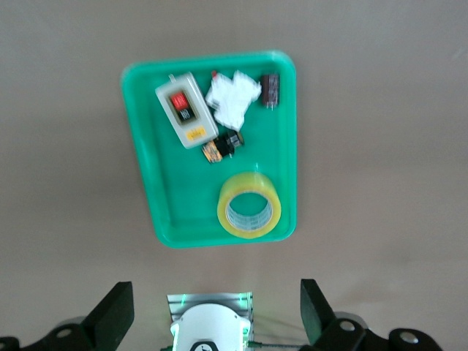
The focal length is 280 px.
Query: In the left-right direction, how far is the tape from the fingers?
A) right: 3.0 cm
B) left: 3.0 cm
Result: A
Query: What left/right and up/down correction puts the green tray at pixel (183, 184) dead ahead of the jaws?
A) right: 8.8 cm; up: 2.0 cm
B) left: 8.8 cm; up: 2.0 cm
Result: B
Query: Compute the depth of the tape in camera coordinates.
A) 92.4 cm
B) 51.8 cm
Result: B
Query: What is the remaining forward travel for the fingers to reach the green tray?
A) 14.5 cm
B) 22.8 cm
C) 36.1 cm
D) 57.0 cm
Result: C
